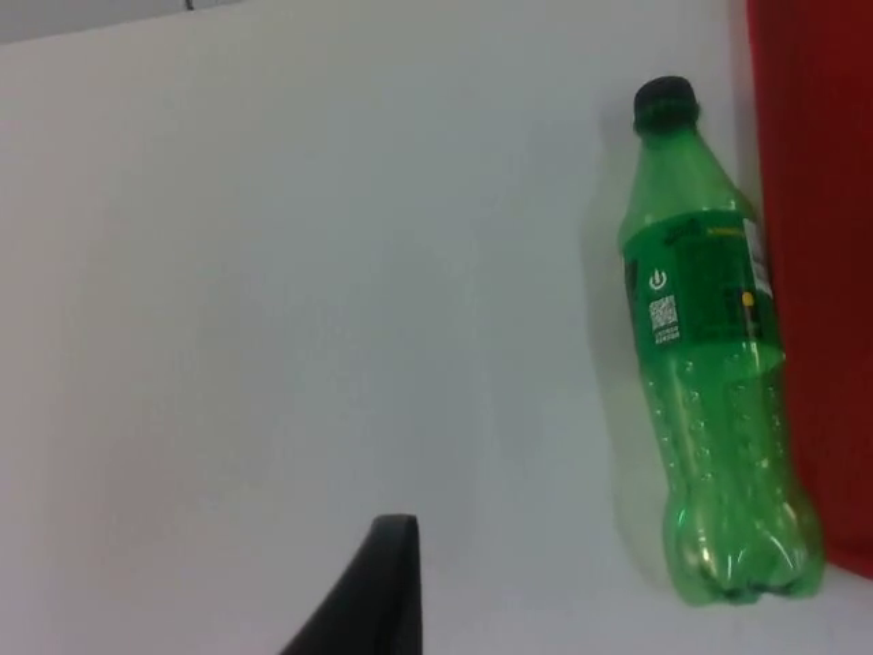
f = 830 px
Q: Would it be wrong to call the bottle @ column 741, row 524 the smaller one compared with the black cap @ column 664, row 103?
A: yes
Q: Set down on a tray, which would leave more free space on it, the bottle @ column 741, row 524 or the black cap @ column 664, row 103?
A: the black cap
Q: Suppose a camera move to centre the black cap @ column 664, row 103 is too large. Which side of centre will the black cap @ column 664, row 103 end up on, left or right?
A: left
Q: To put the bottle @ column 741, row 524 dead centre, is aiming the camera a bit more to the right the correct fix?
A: yes
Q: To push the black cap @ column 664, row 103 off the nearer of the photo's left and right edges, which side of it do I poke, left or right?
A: left
